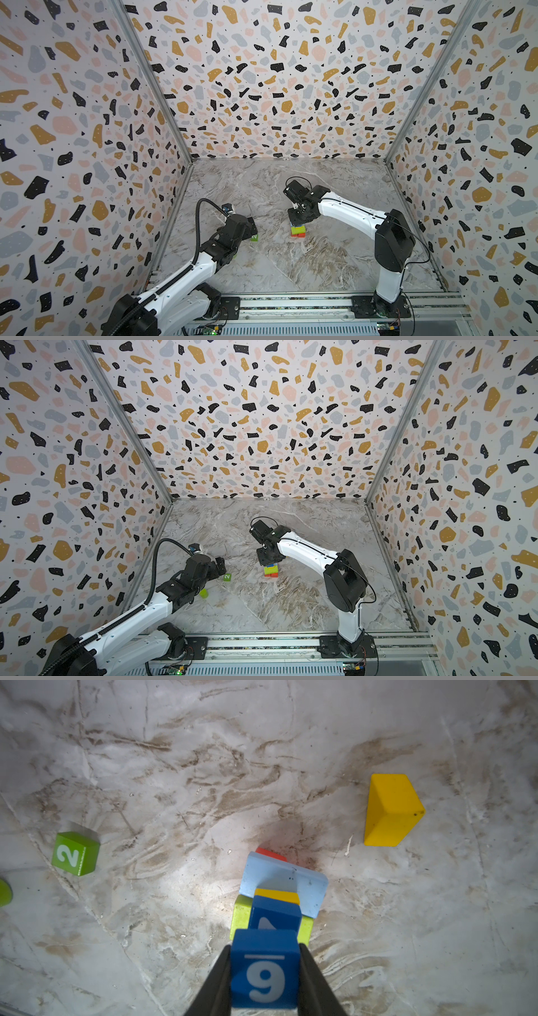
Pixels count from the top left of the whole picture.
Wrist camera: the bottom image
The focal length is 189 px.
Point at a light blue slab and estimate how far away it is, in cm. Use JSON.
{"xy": [280, 877], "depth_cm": 13.4}
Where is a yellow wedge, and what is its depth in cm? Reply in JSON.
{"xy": [390, 811], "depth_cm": 13.8}
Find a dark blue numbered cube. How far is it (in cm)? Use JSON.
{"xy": [275, 914], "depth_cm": 10.8}
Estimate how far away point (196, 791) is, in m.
0.172
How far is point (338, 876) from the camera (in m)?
0.178
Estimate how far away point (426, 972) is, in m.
0.189
